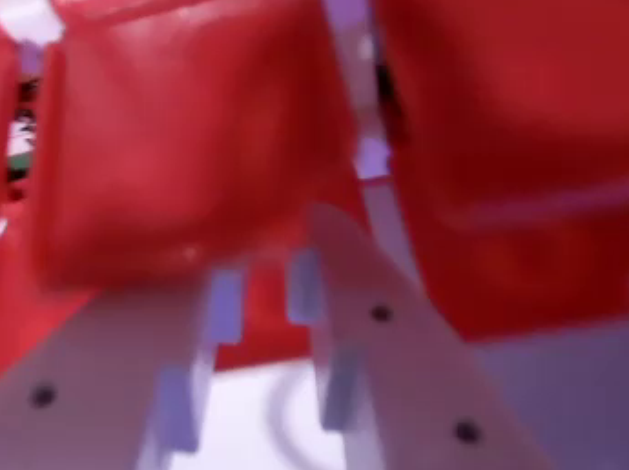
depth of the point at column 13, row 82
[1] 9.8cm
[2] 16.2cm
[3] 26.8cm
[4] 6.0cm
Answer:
4
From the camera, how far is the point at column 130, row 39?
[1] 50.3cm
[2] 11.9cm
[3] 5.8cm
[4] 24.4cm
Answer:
3
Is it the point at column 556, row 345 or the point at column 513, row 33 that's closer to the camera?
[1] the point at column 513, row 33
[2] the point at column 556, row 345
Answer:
1
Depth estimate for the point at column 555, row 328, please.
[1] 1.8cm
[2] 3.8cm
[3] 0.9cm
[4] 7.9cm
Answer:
4
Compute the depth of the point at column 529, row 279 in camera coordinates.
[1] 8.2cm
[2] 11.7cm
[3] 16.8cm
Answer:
1
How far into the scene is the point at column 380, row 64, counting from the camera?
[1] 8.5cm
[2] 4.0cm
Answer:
1
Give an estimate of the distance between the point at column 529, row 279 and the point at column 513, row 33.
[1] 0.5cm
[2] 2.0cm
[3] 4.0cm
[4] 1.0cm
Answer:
3
